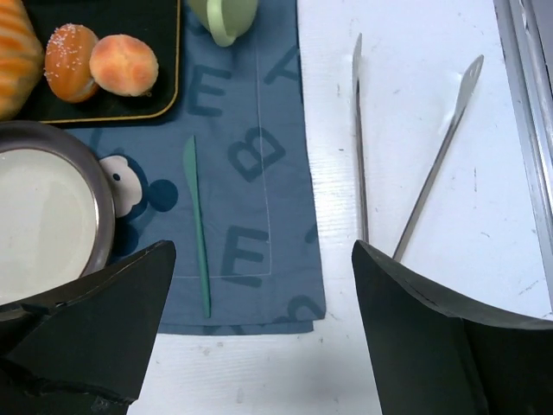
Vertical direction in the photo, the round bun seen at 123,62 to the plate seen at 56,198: down.
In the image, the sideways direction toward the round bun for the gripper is left.
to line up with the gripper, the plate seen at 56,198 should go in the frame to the right.
